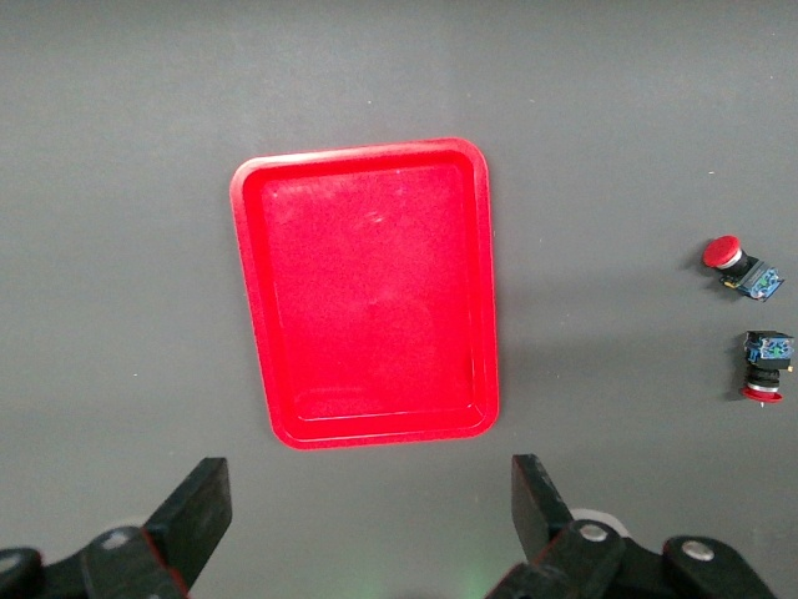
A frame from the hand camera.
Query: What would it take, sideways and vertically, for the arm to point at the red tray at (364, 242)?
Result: Left: 3.2 centimetres; up: 9.8 centimetres
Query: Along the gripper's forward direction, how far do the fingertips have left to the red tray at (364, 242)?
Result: About 37.6 centimetres
